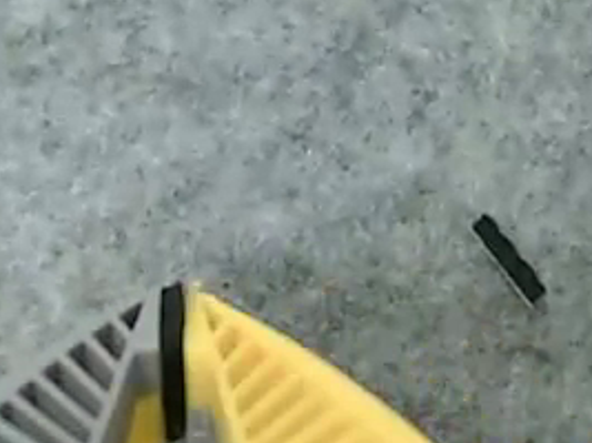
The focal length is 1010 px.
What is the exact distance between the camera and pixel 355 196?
13.4cm

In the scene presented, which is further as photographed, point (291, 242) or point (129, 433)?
point (291, 242)

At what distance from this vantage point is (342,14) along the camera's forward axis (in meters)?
0.134

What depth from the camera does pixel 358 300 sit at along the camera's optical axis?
13.4 centimetres

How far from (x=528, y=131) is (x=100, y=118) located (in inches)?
2.24

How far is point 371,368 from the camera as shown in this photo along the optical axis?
0.135 metres

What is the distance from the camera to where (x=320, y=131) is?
5.28 inches

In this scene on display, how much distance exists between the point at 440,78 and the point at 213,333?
0.046 m

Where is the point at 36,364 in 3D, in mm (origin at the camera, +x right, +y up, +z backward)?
(-28, -16, -110)

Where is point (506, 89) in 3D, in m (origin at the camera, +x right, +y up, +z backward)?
(0.028, 0.018, -0.136)

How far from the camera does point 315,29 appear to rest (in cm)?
13.4

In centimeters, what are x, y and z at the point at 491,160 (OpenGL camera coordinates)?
(2.6, 0.8, -13.6)

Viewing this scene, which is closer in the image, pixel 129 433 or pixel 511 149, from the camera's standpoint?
pixel 129 433

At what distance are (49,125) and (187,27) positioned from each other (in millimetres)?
22

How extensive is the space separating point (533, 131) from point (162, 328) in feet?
0.183

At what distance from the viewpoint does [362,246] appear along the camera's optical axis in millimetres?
135

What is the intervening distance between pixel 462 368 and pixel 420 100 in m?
0.036

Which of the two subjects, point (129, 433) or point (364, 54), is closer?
point (129, 433)

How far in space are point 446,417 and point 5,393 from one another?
0.059 meters

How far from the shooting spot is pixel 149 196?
0.433ft

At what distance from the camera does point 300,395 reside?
0.112 metres
